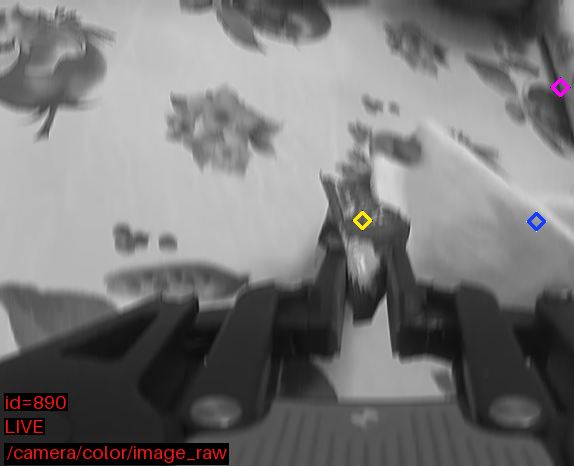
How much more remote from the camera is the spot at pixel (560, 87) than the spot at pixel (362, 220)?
Looks like 0.229 m.
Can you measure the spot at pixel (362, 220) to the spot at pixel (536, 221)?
It comes to 0.069 m.
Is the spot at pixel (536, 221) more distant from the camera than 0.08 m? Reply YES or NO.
YES
